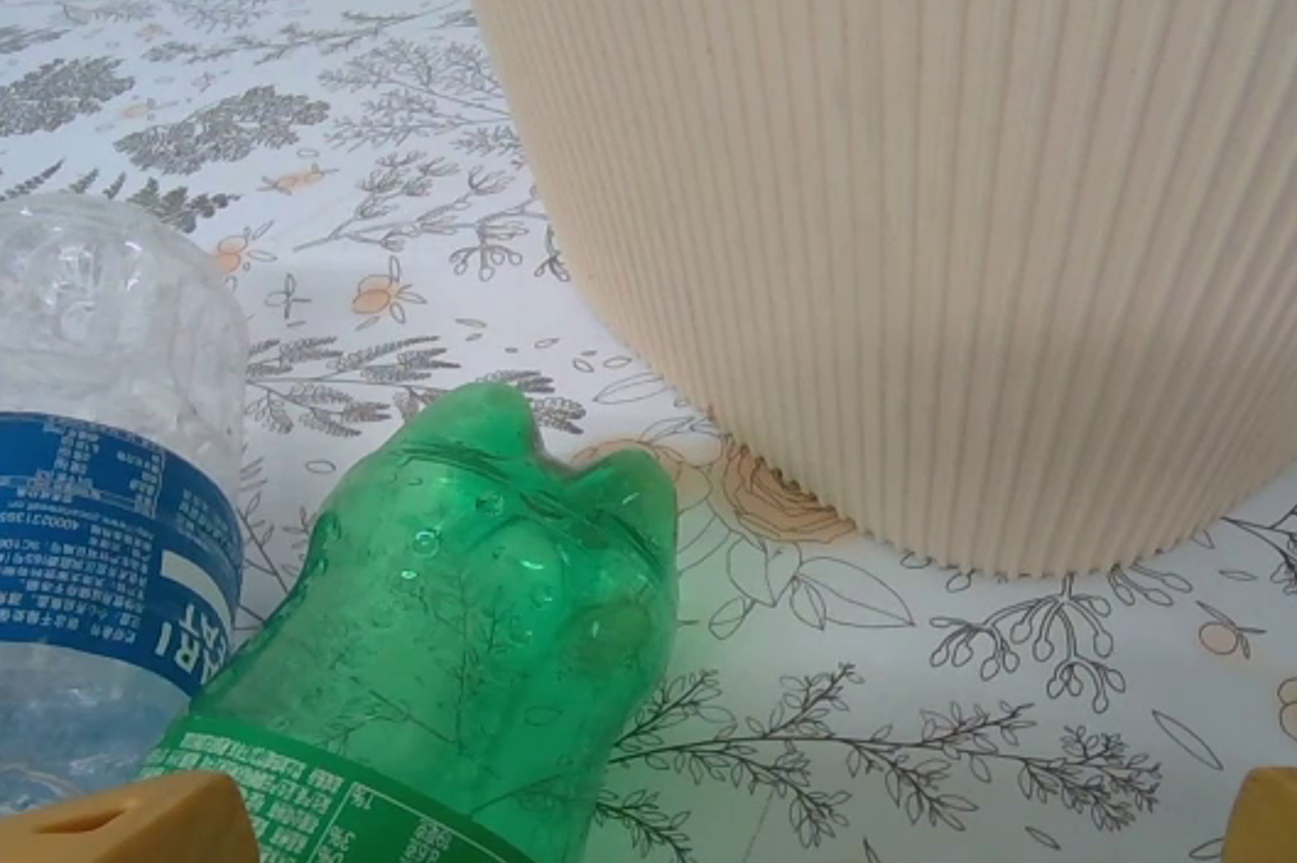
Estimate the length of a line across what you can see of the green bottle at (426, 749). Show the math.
True size: about 5.4 cm
Endpoints: (224, 669), (591, 815)
Size in pixels = sqrt((591 - 224)^2 + (815 - 669)^2) = 395 px
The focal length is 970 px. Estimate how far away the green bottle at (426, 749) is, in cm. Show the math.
Distance = focal length * true size / size in pixels = 970 * 5.4 / 395 = 13.3 cm
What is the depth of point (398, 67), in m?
0.36
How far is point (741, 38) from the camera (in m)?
0.13
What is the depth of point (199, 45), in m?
0.39
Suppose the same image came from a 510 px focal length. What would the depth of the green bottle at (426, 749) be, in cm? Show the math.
Distance = focal length * true size / size in pixels = 510 * 5.4 / 395 = 7.0 cm
